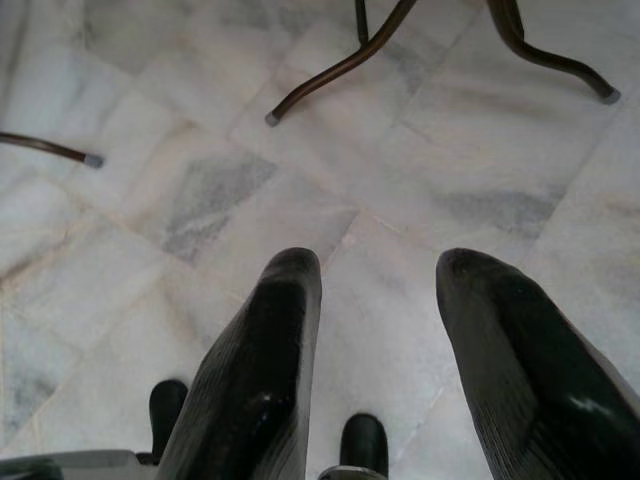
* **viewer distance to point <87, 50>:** 95.8 cm
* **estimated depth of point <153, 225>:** 80.0 cm
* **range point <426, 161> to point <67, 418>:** 79.1 cm
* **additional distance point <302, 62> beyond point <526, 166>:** 13.2 cm
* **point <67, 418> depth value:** 70.7 cm
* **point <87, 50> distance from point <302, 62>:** 52.6 cm
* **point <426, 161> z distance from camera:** 76.7 cm
